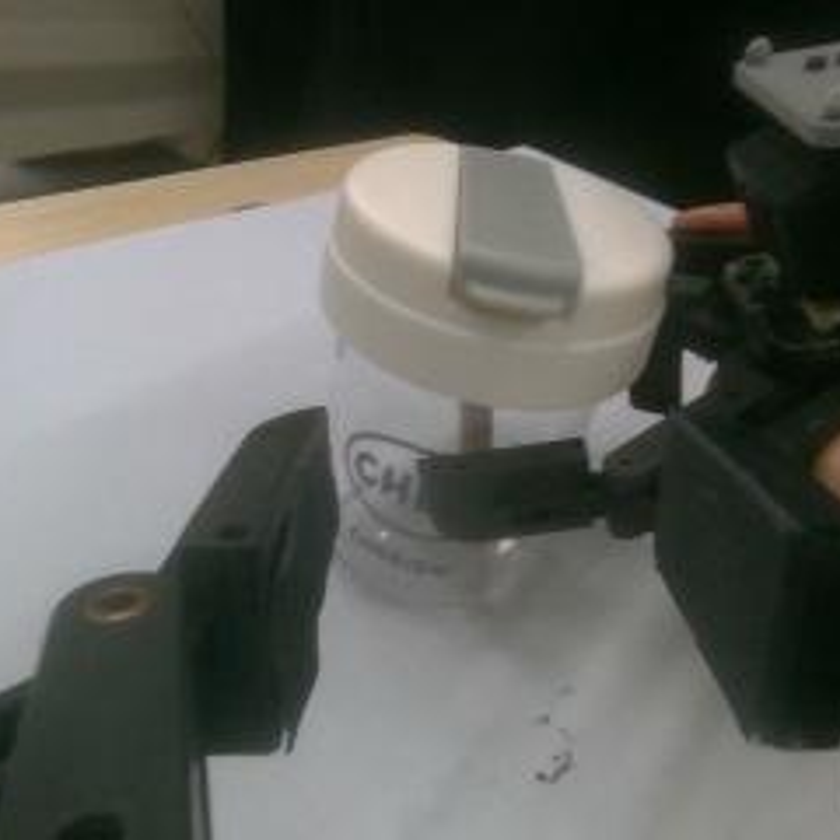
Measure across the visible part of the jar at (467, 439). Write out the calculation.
True size ≈ 12.4 cm
Opposite edges: (440, 602), (514, 157)
Size in pixels = √((514 - 440)² + (602 - 157)²) = 451 px
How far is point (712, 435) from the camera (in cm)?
9.2
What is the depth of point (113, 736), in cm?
5.4
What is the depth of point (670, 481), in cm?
10.1
